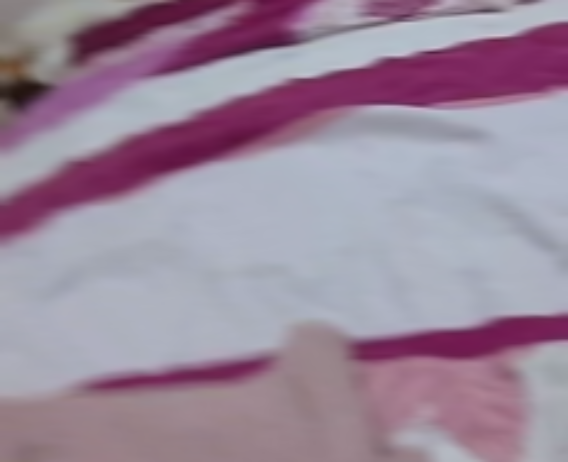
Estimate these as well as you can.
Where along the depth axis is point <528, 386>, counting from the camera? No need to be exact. Approximately 6 inches.
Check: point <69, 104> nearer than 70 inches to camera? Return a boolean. true
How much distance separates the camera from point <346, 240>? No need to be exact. Looks like 10 inches.
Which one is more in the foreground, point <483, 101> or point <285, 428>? Pretty sure it's point <285, 428>.
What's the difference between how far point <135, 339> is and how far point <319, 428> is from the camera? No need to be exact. Depth difference is 4 inches.
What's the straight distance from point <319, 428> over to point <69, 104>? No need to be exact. Estimated: 38 inches.
